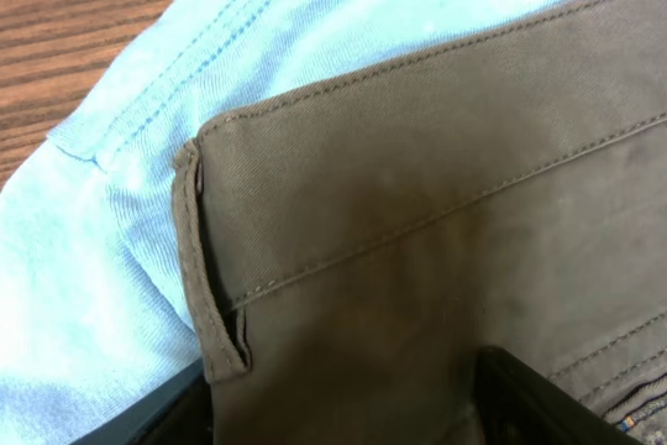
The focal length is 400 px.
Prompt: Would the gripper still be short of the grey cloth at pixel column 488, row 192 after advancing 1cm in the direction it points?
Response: Yep.

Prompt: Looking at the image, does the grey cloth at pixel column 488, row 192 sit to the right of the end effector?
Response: Yep.

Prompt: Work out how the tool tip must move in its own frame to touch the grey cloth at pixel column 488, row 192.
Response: Right 3.4cm, then up 3.5cm, then forward 2.6cm.

